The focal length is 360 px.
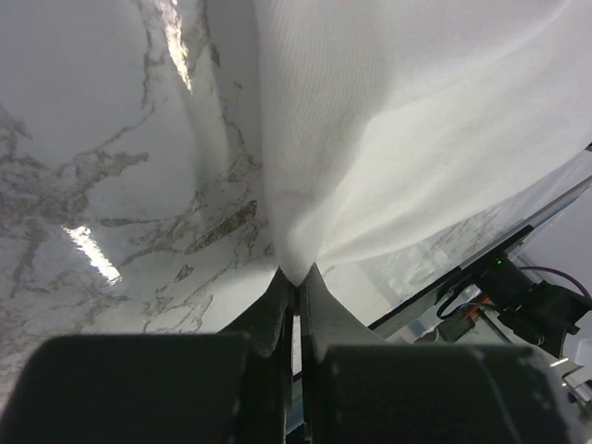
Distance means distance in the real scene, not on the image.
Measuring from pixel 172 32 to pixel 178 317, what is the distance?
4.20 inches

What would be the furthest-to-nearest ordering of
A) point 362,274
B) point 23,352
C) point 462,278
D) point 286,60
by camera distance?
1. point 462,278
2. point 362,274
3. point 23,352
4. point 286,60

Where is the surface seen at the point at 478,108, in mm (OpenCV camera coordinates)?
(74, -48, 151)

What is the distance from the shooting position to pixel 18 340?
0.318 ft

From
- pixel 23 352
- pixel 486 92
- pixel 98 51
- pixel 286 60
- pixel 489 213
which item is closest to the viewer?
pixel 98 51

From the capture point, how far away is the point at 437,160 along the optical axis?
158mm

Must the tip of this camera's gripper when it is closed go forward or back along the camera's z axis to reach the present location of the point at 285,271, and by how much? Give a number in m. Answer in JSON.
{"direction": "back", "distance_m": 0.020}

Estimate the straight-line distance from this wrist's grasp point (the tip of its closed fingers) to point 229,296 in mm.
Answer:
31

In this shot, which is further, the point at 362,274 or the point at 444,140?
the point at 362,274

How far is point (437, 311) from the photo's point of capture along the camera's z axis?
0.62 metres

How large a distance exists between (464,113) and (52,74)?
5.58 inches

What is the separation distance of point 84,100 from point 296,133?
0.167ft

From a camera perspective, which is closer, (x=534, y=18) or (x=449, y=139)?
(x=534, y=18)

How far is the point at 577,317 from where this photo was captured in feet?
1.49

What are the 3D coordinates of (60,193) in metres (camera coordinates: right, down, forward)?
(-0.048, -0.006, 0.072)

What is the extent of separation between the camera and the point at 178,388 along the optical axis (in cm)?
3.1

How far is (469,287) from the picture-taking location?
1.843ft

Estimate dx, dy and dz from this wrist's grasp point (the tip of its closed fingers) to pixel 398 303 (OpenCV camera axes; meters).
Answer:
(0.114, 0.075, 0.272)

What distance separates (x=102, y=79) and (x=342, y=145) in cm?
6.7

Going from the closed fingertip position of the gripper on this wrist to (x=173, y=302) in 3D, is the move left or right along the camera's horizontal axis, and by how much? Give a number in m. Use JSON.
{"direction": "left", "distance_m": 0.044}

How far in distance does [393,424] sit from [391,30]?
9.1 cm

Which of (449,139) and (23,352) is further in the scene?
(449,139)

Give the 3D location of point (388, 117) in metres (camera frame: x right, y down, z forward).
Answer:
(0.029, -0.035, 0.120)

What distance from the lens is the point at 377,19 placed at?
86 millimetres

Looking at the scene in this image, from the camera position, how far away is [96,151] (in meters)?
0.07

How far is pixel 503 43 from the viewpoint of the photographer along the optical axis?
0.390ft
